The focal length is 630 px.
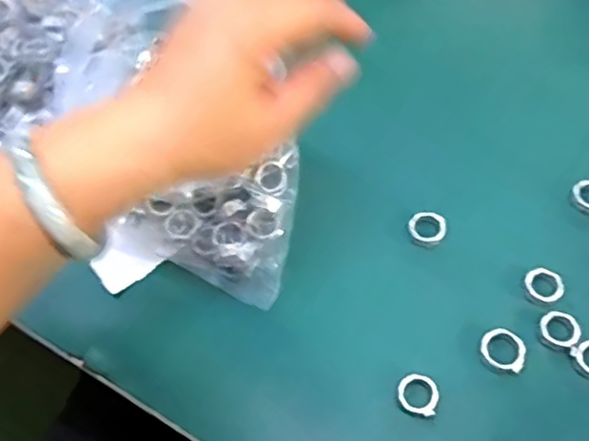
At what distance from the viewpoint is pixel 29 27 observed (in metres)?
0.44

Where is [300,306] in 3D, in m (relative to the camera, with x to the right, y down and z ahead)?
(0.003, 0.050, 0.368)

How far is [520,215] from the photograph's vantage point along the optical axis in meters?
0.39

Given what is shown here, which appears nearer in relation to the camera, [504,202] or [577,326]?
[577,326]

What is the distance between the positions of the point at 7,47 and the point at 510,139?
1.122 feet

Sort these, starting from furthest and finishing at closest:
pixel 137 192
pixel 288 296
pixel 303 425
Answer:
1. pixel 288 296
2. pixel 303 425
3. pixel 137 192

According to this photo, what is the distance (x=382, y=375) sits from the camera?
343 mm

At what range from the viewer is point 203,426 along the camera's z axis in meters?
0.34

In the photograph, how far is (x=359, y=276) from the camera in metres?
0.38

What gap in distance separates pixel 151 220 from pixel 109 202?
121mm

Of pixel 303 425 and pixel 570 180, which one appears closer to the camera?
pixel 303 425

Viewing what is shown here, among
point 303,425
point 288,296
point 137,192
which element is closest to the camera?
point 137,192

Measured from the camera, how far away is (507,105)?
0.43 metres

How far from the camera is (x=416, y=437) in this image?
0.33 metres

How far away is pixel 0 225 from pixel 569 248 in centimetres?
31.0

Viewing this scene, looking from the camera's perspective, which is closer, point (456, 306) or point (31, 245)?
point (31, 245)

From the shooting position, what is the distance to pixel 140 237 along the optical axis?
1.285 ft

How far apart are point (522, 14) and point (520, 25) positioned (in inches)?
0.43

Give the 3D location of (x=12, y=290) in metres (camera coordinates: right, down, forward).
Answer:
(-0.132, 0.033, 0.302)

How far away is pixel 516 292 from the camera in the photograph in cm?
36.5

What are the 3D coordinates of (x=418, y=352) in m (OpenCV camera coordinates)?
(0.069, 0.073, 0.350)

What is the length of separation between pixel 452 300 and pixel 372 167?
10.1cm

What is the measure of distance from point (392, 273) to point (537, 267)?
8.5cm
